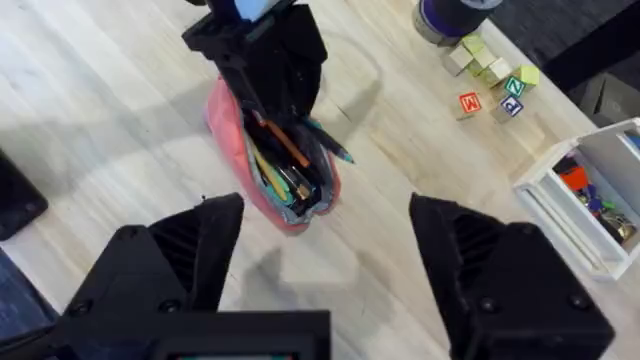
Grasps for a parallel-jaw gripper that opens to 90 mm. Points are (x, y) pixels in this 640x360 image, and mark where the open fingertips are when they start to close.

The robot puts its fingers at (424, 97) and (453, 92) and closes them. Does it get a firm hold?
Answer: No

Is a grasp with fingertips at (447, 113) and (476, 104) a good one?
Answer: Yes

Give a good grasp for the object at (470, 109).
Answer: [[460, 126], [467, 91]]

